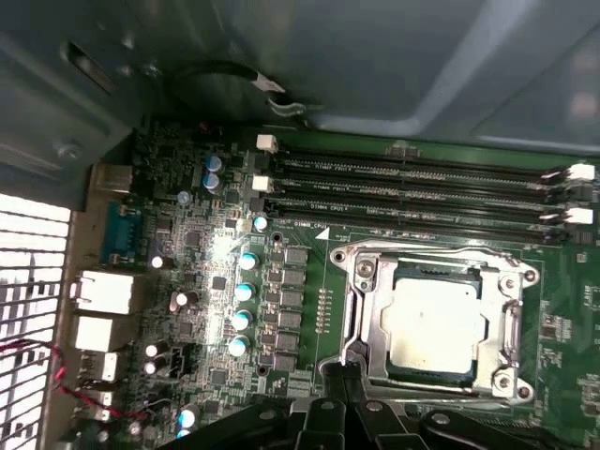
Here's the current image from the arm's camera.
Any cpu cover in view?
Answer:
Yes
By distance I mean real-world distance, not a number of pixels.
Judging from the image, how far is the point at (193,312) from the point at (43,146)?
Answer:
About 101 millimeters
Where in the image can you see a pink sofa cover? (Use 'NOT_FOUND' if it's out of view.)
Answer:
NOT_FOUND
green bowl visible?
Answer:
No
What's the range from the camera to the point at (418,343)?
Answer:
About 174 millimeters
